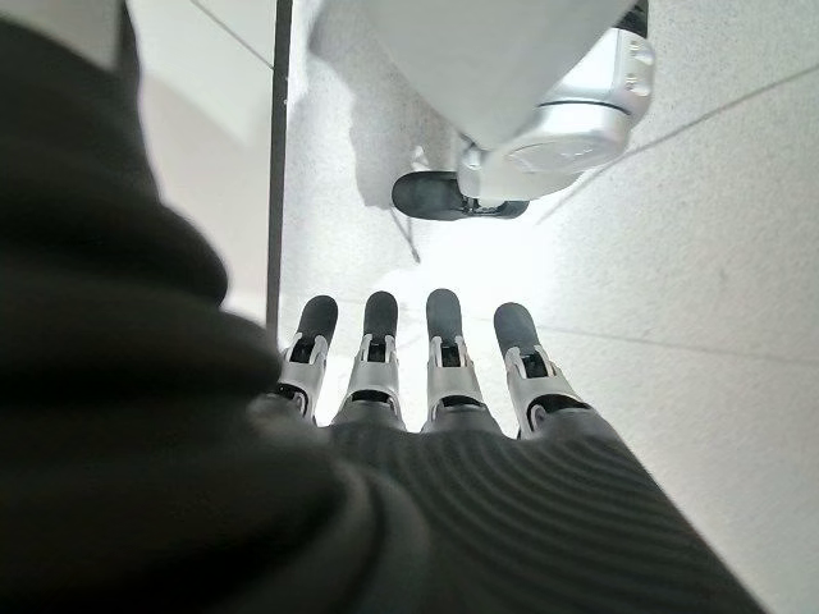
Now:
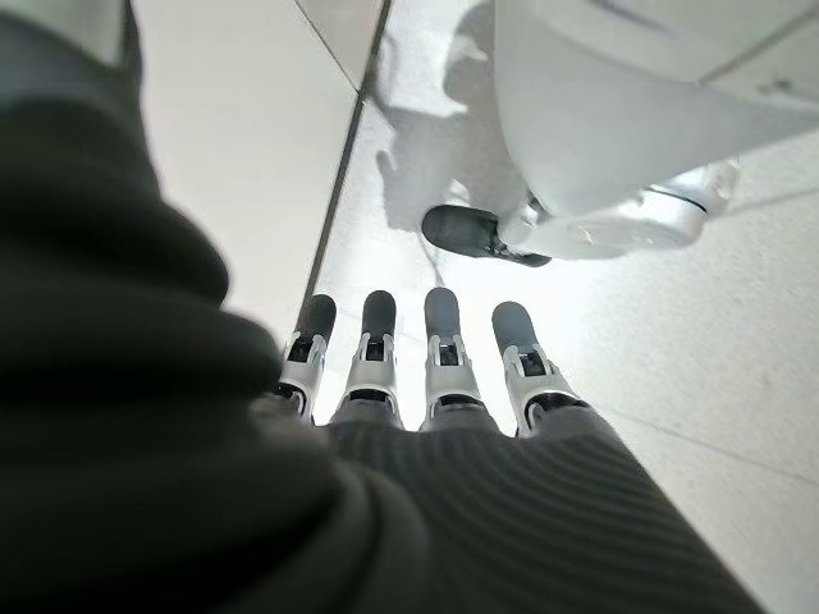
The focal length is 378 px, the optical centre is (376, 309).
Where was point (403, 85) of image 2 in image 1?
[321, 51]
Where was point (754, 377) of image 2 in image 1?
[710, 273]
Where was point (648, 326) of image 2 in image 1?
[603, 246]
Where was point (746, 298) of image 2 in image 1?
[691, 199]
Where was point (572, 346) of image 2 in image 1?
[537, 279]
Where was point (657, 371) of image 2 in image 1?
[619, 287]
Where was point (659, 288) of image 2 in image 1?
[608, 207]
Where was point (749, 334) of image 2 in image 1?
[699, 233]
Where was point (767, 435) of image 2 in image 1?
[731, 325]
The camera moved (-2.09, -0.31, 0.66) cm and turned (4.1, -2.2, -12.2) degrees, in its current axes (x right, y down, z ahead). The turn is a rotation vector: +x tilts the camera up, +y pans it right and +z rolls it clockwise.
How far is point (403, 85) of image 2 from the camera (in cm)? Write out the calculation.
In image 1: (321, 51)
Lens distortion: small
With the camera's turn undone = (321, 51) rotated by (-4.1, 2.2, 12.2) degrees = (388, 85)
Disparity in x = 388 - 403 = -15 px
Pixels from centre = 388 - 376 = 12 px
Depth = (focal length * move right - pixels from centre * move ahead) / disparity = (378 * (-2.09) - 12 * 0.66) / (-15) = (-790.02 - 7.92) / (-15) = -797.94 / (-15) = 53.2 cm
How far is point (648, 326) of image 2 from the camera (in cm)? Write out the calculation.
In image 1: (603, 246)
Lens distortion: small
With the camera's turn undone = (603, 246) rotated by (-4.1, 2.2, 12.2) degrees = (628, 324)
Disparity in x = 628 - 648 = -20 px
Pixels from centre = 628 - 376 = 252 px
Depth = (focal length * move right - pixels from centre * move ahead) / disparity = (378 * (-2.09) - 252 * 0.66) / (-20) = (-790.02 - 166.32) / (-20) = -956.34 / (-20) = 47.8 cm
